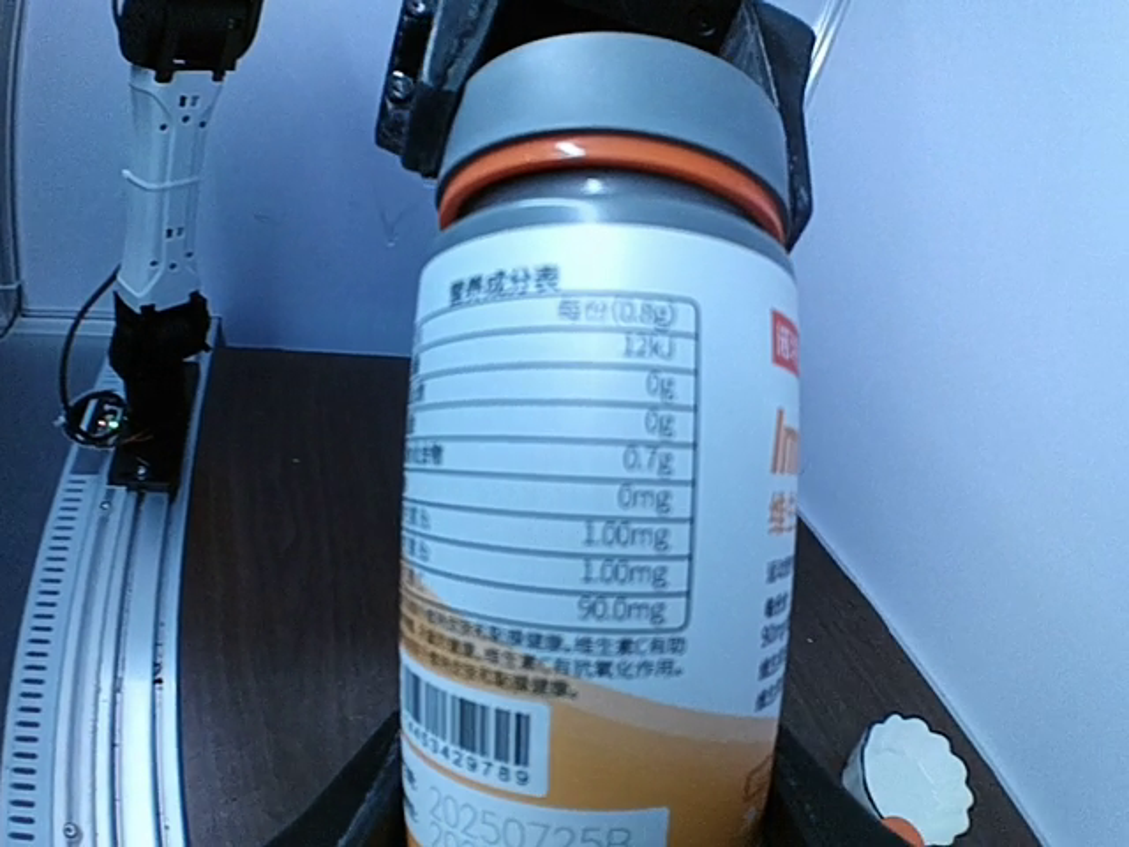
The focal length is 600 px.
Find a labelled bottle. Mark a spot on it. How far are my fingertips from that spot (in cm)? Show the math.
Where the fingertips would meet: pixel (582, 739), depth ≈ 9.2 cm
Labelled bottle: pixel (602, 454), depth ≈ 6.2 cm
Ahead = object depth - fingertip depth = 6.2 - 9.2 = -3.0 cm
Right of the fingertips ≈ 0.1 cm
Down from the fingertips ≈ -5.1 cm
Total distance = √(ahead² + right² + down²) = √((-3.0)² + 0.1² + (-5.1)²) = 5.9 cm
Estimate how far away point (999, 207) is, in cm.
52.8
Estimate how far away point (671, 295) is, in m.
0.064
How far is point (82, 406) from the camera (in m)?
0.466
